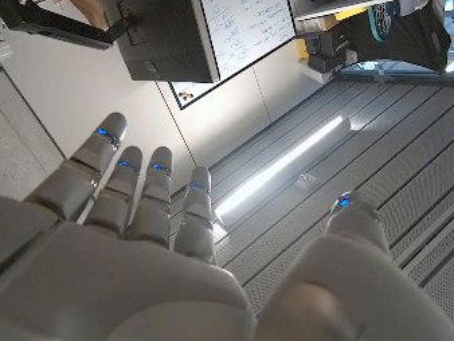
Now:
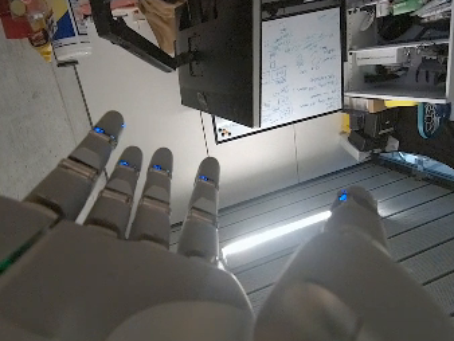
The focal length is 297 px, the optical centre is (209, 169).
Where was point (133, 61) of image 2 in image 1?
[68, 48]
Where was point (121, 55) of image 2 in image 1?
[47, 45]
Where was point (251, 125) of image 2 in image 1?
[211, 80]
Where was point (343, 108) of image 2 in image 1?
[296, 34]
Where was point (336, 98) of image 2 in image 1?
[287, 26]
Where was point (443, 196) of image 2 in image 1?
[408, 93]
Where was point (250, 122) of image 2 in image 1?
[209, 77]
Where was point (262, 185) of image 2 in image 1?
[237, 137]
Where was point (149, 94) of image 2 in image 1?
[95, 79]
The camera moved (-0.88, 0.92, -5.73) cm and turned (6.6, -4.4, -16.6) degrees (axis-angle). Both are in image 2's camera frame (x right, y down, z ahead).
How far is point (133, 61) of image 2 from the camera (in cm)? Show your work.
Match in image 1: (68, 48)
Lens distortion: small, but non-square pixels can throw off triangulation
Depth by eye ~ 227.2 cm
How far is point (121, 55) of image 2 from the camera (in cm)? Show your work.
Match in image 1: (47, 45)
Lens distortion: small, but non-square pixels can throw off triangulation
Depth by eye ~ 224.1 cm
